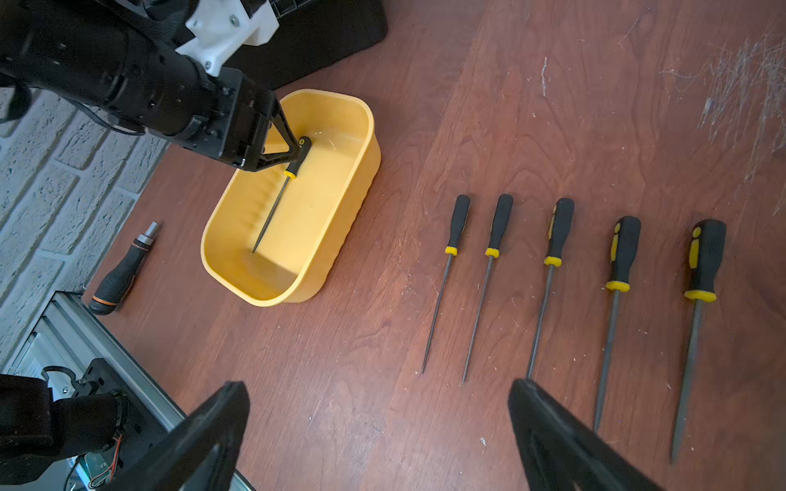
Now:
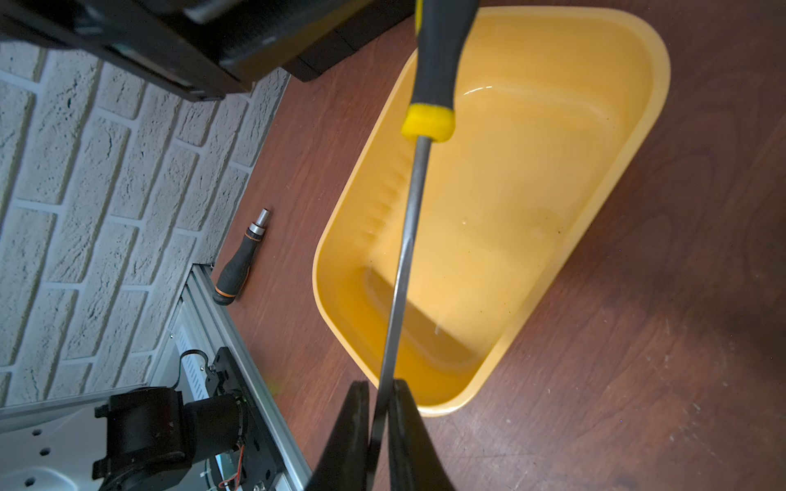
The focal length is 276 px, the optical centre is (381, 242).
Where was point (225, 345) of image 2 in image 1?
[99, 357]
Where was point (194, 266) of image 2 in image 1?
[57, 294]
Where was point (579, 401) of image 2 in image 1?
[368, 291]
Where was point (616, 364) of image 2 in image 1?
[382, 266]
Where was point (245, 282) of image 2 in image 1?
[129, 291]
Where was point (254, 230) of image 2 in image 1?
[143, 240]
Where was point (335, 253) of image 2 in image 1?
[219, 235]
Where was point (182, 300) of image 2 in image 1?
[35, 333]
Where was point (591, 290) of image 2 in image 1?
[371, 233]
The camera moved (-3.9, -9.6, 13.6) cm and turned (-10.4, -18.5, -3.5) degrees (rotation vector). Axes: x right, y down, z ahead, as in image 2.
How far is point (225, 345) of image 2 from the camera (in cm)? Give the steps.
Same point in image 1: (99, 357)
Lens distortion: small
With the camera's turn undone = (99, 357) rotated by (10.4, 18.5, 3.5) degrees = (244, 273)
Shift in y = 273 − 345 = -72 px
Pixels from centre = 273 − 242 = 31 px
Depth = (focal length × move down − pixels from centre × move ahead) ÷ shift = (276 × (-9.6) − 31 × 13.6) ÷ (-72) = (-2649.6 − 421.6) ÷ (-72) = -3071.2 ÷ (-72) = 42.7 cm
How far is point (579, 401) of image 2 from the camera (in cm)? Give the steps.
Same point in image 1: (368, 291)
Lens distortion: small, but non-square pixels can throw off triangulation
Estimated depth ≈ 17.4 cm
